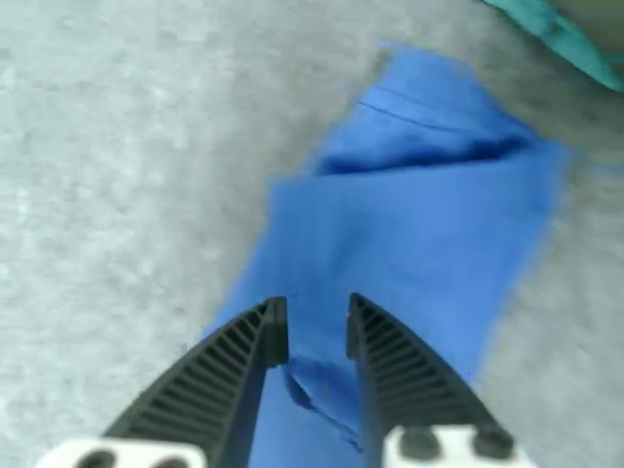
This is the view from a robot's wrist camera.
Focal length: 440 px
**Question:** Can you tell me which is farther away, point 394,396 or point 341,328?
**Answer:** Point 341,328

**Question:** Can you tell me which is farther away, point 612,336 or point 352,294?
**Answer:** Point 612,336

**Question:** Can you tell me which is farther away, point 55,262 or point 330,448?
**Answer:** Point 55,262

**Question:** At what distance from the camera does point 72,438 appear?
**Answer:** 21.8 centimetres

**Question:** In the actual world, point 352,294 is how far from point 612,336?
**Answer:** 11.8 centimetres

